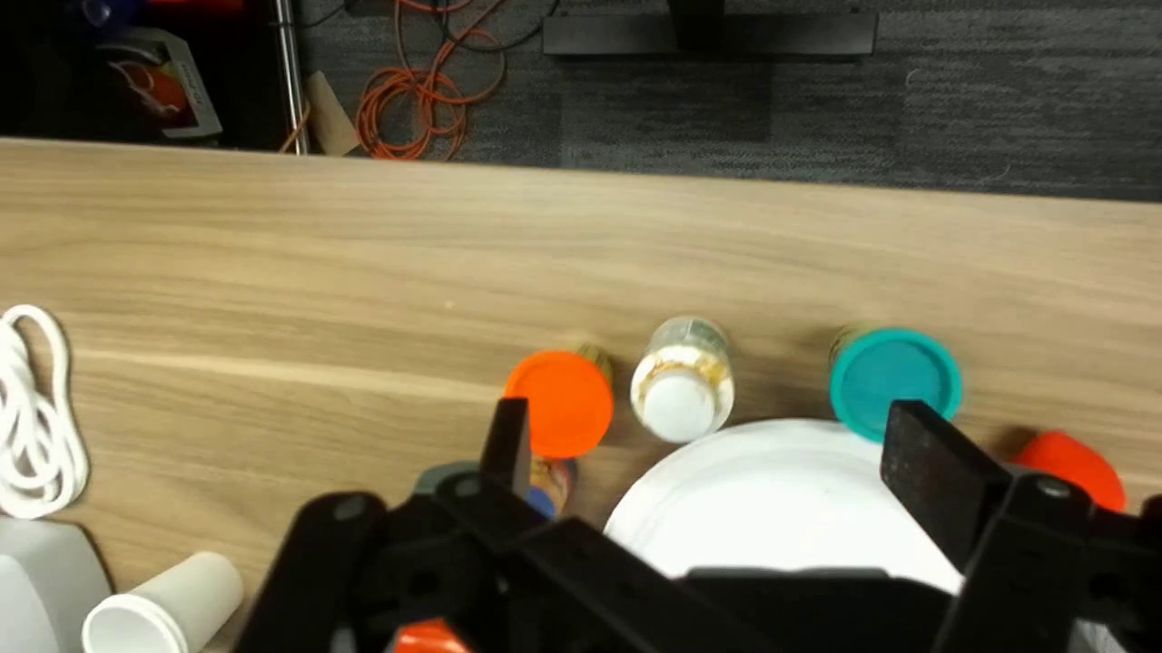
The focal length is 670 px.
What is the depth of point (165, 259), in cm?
39.1
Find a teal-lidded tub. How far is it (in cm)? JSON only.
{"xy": [894, 380], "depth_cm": 28.0}
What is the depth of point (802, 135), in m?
1.302
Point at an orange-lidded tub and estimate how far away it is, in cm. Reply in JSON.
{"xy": [559, 404], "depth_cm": 30.8}
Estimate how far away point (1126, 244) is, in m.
0.297
